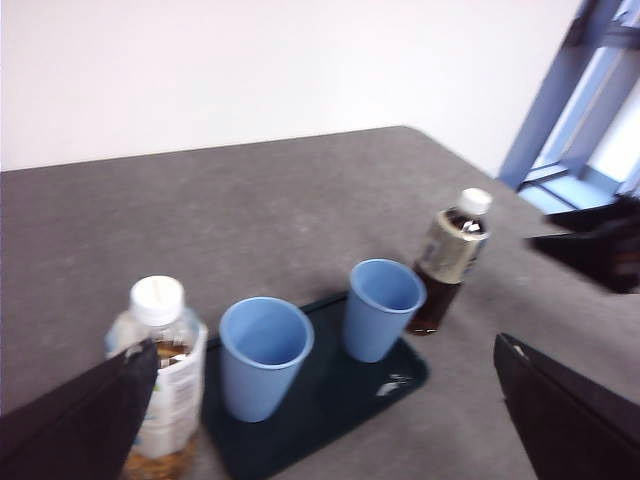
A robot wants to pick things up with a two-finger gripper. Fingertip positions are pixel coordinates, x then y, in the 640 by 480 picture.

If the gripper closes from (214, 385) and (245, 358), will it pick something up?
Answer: No

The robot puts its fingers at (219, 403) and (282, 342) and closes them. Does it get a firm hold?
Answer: No

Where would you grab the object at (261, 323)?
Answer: [[208, 353], [298, 387]]

